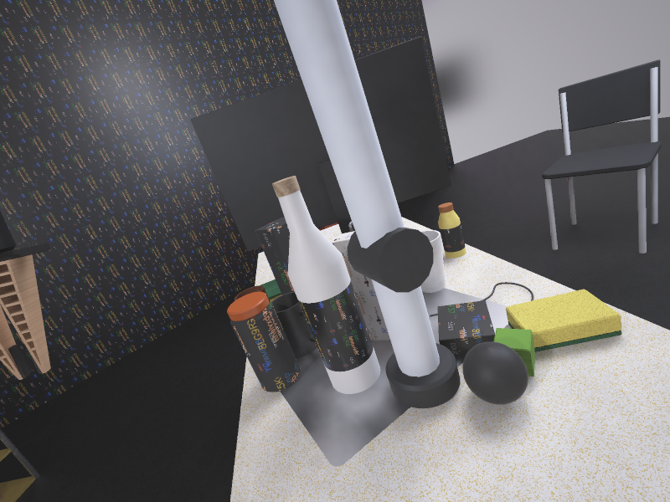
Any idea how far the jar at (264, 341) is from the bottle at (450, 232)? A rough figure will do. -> 18 in
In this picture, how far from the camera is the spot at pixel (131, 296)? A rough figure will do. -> 97 in
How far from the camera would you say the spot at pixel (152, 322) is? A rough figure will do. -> 101 in
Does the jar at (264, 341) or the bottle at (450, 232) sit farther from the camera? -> The bottle
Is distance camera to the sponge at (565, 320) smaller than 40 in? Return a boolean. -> True
